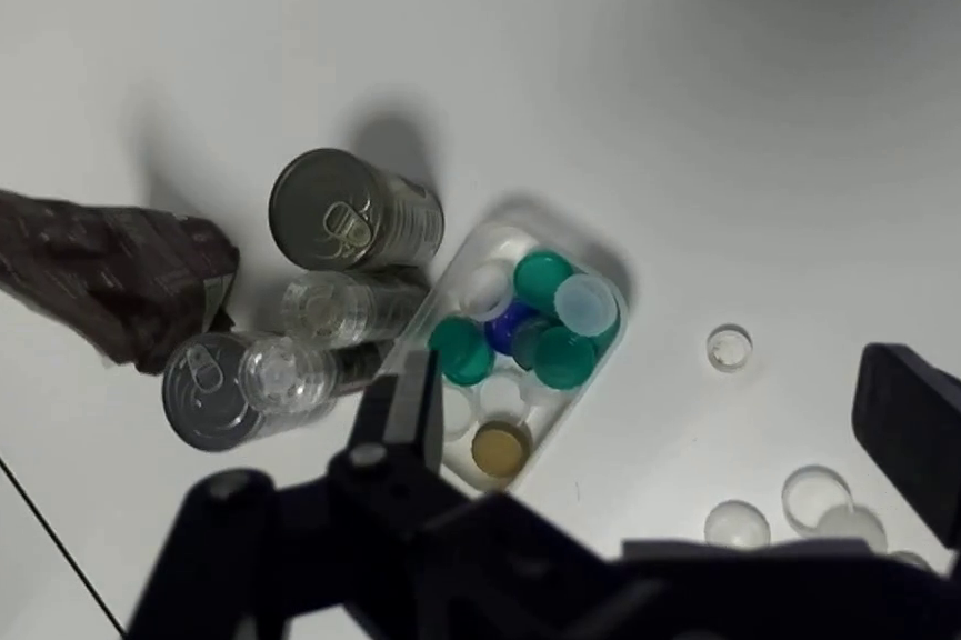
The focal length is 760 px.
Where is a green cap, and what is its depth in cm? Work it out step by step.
Position in the image: (456, 339)
Edges: (444, 318), (479, 381)
Size in pixels = sqrt((479 - 444)**2 + (381 - 318)**2) = 72 px
True size ~ 4.9 cm
Depth = focal length * true size / size in pixels = 760 * 4.9 / 72 = 51.7 cm
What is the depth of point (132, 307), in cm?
48.9
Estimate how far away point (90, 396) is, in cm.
62.5
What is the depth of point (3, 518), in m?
0.65
